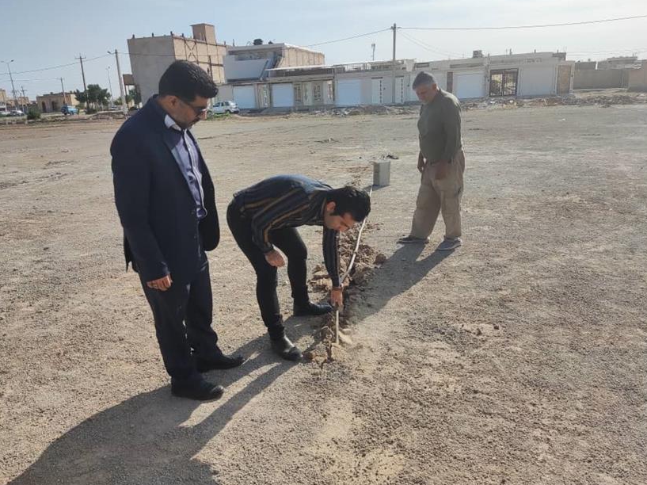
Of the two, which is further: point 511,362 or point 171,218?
point 511,362

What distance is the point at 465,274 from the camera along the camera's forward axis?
5120 mm

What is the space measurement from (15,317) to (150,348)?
1677 millimetres

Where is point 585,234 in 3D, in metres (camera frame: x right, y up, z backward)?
(3.30, 0.09, -6.20)

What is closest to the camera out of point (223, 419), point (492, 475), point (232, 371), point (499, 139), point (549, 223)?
point (492, 475)

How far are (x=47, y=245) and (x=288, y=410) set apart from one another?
534cm

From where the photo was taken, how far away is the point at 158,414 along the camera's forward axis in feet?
9.98

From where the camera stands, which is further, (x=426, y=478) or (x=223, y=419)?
(x=223, y=419)

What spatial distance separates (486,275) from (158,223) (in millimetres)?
3528

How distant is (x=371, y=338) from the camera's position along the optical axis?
3.90 meters

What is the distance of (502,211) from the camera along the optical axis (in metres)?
7.45

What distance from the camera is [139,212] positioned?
8.51 ft

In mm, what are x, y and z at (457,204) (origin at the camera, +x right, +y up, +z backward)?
(1565, 449, -5750)

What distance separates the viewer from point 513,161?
12.0 meters

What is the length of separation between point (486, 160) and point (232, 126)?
2200cm

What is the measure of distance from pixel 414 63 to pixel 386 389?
60.0m

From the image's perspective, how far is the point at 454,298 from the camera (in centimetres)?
458

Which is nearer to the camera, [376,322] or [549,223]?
[376,322]

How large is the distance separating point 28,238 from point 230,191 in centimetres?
371

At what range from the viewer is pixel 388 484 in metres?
2.49

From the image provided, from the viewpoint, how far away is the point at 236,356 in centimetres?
363

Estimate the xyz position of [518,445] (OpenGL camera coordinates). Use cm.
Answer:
(107, -112, -271)

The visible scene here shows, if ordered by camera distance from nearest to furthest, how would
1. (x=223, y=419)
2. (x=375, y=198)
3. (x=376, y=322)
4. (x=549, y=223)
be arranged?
(x=223, y=419)
(x=376, y=322)
(x=549, y=223)
(x=375, y=198)
